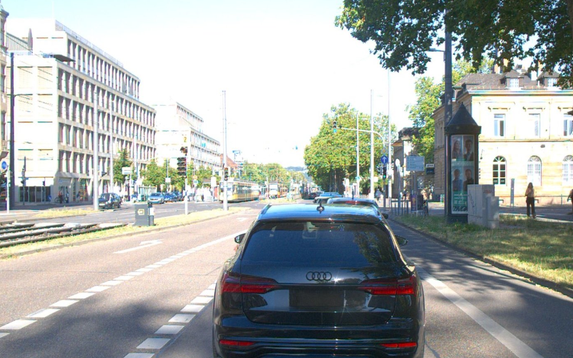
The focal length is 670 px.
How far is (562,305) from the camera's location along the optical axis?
931cm

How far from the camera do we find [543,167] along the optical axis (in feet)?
205

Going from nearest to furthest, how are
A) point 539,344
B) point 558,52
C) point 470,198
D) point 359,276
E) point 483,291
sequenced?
1. point 359,276
2. point 539,344
3. point 483,291
4. point 558,52
5. point 470,198

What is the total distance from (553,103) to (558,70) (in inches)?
1578

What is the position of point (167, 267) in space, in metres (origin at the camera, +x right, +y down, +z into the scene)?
(-2.42, 1.74, 13.82)

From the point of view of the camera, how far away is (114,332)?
754 centimetres

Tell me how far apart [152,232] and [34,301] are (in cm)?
1559

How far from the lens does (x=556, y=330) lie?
7555mm

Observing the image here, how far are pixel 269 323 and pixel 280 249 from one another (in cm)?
58

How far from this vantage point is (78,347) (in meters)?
6.84

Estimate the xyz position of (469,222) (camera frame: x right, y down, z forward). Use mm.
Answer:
(7542, 1719, 27088)

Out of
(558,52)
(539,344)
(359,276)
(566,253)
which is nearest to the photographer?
(359,276)

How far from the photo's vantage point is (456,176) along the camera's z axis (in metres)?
29.9

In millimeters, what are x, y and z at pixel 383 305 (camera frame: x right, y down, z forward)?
(747, 925, 5092)

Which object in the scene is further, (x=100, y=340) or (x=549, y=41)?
(x=549, y=41)

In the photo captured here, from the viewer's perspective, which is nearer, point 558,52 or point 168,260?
point 168,260

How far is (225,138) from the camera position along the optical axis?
166ft

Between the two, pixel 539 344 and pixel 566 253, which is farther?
pixel 566 253

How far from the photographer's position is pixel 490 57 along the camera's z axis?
26060mm

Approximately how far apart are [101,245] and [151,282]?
8.21 meters

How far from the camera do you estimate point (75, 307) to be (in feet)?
29.6

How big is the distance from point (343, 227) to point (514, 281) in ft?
24.9

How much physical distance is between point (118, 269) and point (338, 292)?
901 centimetres
